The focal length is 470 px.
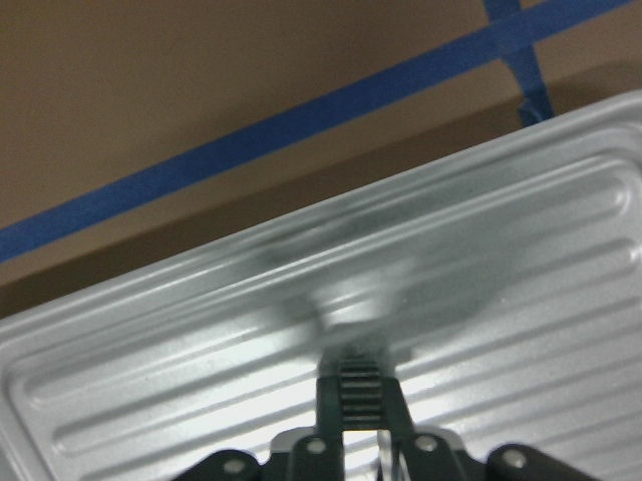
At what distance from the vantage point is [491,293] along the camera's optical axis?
0.493 feet

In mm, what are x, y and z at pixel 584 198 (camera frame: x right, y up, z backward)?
(81, 13, -144)

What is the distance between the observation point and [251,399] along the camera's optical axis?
0.158m

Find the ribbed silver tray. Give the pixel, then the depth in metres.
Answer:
(522, 252), 0.148 metres

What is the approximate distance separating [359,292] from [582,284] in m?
0.071

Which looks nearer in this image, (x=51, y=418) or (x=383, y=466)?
(x=383, y=466)

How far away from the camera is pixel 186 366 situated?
0.156 m

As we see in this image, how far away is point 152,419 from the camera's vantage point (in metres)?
0.159

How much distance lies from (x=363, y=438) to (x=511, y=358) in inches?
2.23

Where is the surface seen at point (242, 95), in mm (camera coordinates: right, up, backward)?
(-24, 44, -141)

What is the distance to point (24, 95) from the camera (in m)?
0.142

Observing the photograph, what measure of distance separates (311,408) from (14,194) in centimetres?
11.8

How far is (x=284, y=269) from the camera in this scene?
5.87 inches

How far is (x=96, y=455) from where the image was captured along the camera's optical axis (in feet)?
0.532

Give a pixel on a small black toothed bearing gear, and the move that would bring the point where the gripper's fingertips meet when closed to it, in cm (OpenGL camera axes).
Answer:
(358, 401), offset (-0.1, 0.9, 1.9)

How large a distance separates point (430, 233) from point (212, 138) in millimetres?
74

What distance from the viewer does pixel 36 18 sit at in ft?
0.451

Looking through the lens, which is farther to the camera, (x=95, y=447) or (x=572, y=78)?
(x=95, y=447)
